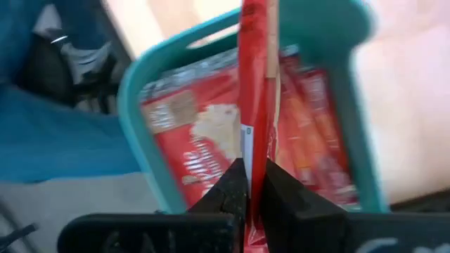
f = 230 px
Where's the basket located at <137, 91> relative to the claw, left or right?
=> left
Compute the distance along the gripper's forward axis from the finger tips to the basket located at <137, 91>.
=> approximately 9.1 centimetres
